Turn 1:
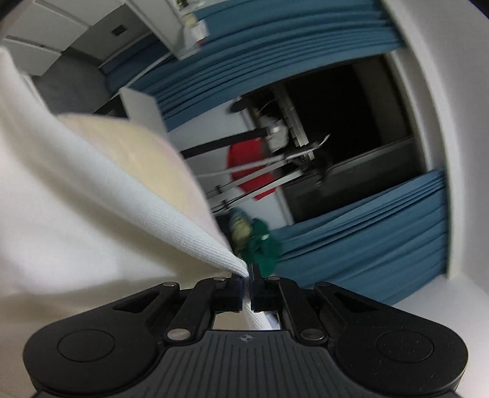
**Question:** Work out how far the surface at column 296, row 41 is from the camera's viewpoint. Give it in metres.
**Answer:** About 1.4 m.

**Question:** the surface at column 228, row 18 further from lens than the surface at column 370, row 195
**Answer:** Nope.

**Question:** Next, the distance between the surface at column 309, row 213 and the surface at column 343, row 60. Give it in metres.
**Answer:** About 1.4 m.

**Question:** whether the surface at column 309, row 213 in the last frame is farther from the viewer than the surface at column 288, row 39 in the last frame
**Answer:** Yep.

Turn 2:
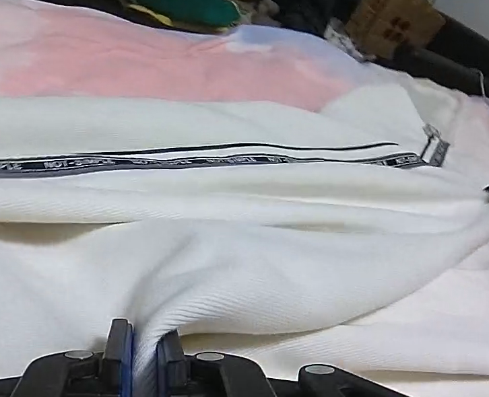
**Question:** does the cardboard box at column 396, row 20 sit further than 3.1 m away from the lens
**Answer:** Nope.

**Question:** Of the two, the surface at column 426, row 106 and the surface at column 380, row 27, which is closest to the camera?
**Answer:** The surface at column 426, row 106.

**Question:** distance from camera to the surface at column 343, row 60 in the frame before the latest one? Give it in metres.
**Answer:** About 1.5 m.

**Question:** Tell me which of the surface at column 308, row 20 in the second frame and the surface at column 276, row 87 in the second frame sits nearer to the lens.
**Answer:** The surface at column 276, row 87 in the second frame.

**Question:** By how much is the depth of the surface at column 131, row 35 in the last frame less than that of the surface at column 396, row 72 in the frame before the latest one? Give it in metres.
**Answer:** 1.0 m.

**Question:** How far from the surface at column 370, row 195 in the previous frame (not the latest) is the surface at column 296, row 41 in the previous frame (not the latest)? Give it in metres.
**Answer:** About 1.5 m.

